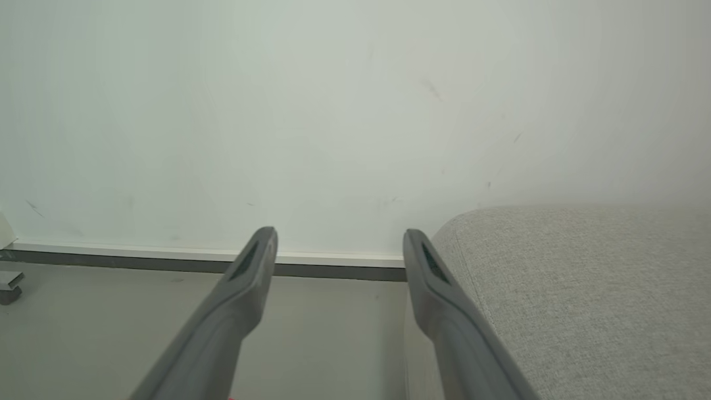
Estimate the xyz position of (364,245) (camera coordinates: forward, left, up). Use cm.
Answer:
(71.8, -1.9, -10.1)

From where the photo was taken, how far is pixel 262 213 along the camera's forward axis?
690 millimetres

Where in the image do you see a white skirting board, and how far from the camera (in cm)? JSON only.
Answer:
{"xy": [122, 250], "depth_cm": 75.5}

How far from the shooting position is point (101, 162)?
65.2 cm

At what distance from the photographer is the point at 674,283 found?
0.239m

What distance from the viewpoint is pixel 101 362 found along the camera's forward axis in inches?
21.98

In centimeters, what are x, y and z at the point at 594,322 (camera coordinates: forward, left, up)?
(22.3, -17.1, -8.7)

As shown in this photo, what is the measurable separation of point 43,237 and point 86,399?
500 millimetres

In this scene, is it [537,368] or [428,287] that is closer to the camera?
[428,287]

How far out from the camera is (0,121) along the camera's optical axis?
0.615 meters

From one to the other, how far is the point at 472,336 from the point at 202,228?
755mm

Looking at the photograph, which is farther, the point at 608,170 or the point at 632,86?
the point at 608,170

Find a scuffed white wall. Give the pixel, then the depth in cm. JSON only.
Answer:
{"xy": [319, 87], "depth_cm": 55.9}

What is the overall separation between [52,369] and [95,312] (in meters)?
0.142

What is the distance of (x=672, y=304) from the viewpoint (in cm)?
22.3

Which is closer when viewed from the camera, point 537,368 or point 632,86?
point 537,368

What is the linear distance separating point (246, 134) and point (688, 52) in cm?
74.7

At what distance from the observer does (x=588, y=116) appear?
0.557 meters

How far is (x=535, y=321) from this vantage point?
238mm
